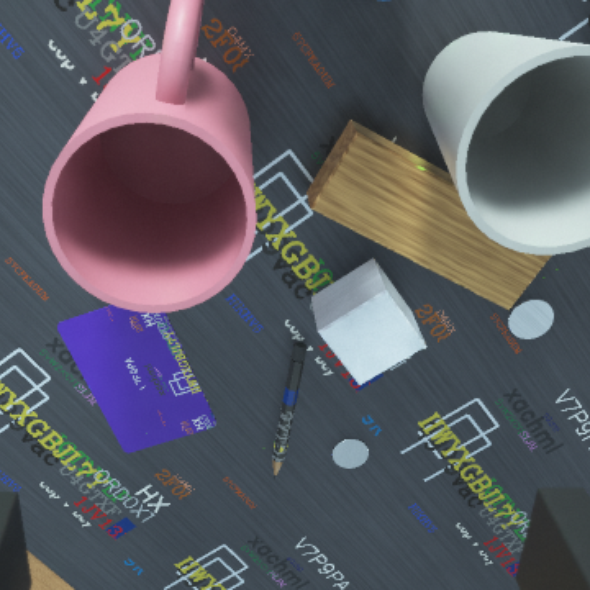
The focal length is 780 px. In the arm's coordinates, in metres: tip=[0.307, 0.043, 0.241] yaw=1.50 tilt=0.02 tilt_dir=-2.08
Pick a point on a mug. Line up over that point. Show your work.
Mug: pixel (156, 181)
Going straight down, the gripper lands at: (250, 138)
Gap right in the image ≈ -0.042 m
Gap up in the image ≈ -0.019 m
Image right, in the arm's axes = (cos(yaw), sin(yaw)) = (cos(1.50), sin(1.50)) = (0.071, 0.997)
Image up, in the arm's axes = (-sin(yaw), cos(yaw)) = (-0.997, 0.071)
Move = gap right * image right + gap up * image up = -0.042 * (0.071, 0.997) + (-0.019) * (-0.997, 0.071) = (0.016, -0.043) m
Goal = tip + move = (0.307, 0.043) + (0.016, -0.043) = (0.323, 0.000) m
Length of the move = sqrt(0.016^2 + (-0.043)^2) = 0.046 m
Lined up already (within 0.02 m)? 0.046 >= 0.02, so no
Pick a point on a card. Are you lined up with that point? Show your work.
Card: pixel (138, 376)
Going straight down, the gripper lands at: (250, 138)
Gap right in the image ≈ -0.055 m
Gap up in the image ≈ -0.125 m
Image right, in the arm's axes = (cos(yaw), sin(yaw)) = (cos(1.50), sin(1.50)) = (0.071, 0.997)
Image up, in the arm's axes = (-sin(yaw), cos(yaw)) = (-0.997, 0.071)
Move = gap right * image right + gap up * image up = -0.055 * (0.071, 0.997) + (-0.125) * (-0.997, 0.071) = (0.121, -0.064) m
Goal = tip + move = (0.307, 0.043) + (0.121, -0.064) = (0.428, -0.021) m
Length of the move = sqrt(0.121^2 + (-0.064)^2) = 0.137 m
Lined up (within 0.02 m)? 0.137 >= 0.02, so no
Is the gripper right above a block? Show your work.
Block: pixel (417, 215)
Going straight down, the gripper lands at: (250, 138)
Gap right in the image ≈ 0.072 m
Gap up in the image ≈ -0.028 m
Image right, in the arm's axes = (cos(yaw), sin(yaw)) = (cos(1.50), sin(1.50)) = (0.071, 0.997)
Image up, in the arm's axes = (-sin(yaw), cos(yaw)) = (-0.997, 0.071)
Move = gap right * image right + gap up * image up = 0.072 * (0.071, 0.997) + (-0.028) * (-0.997, 0.071) = (0.033, 0.070) m
Goal = tip + move = (0.307, 0.043) + (0.033, 0.070) = (0.340, 0.113) m
Length of the move = sqrt(0.033^2 + 0.070^2) = 0.077 m
Lined up (within 0.02 m)? 0.077 >= 0.02, so no
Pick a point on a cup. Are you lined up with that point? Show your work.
Cup: pixel (548, 136)
Going straight down, the gripper lands at: (250, 138)
Gap right in the image ≈ 0.119 m
Gap up in the image ≈ 0.010 m
Image right, in the arm's axes = (cos(yaw), sin(yaw)) = (cos(1.50), sin(1.50)) = (0.071, 0.997)
Image up, in the arm's axes = (-sin(yaw), cos(yaw)) = (-0.997, 0.071)
Move = gap right * image right + gap up * image up = 0.119 * (0.071, 0.997) + 0.010 * (-0.997, 0.071) = (-0.002, 0.119) m
Goal = tip + move = (0.307, 0.043) + (-0.002, 0.119) = (0.305, 0.162) m
Length of the move = sqrt((-0.002)^2 + 0.119^2) = 0.119 m
Lined up (within 0.02 m)? 0.119 >= 0.02, so no
